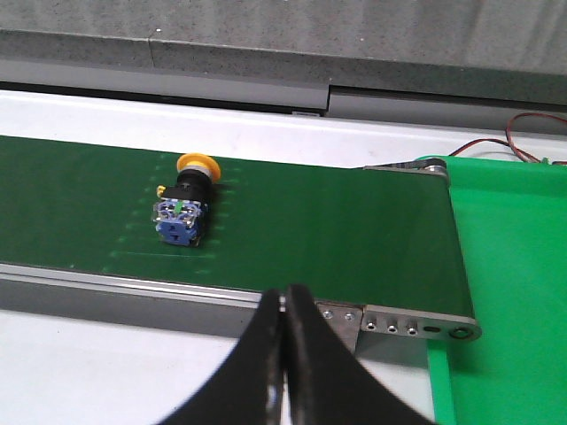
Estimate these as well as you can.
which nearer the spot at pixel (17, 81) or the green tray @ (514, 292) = the green tray @ (514, 292)
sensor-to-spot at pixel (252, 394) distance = 7 cm
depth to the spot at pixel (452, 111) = 57 cm
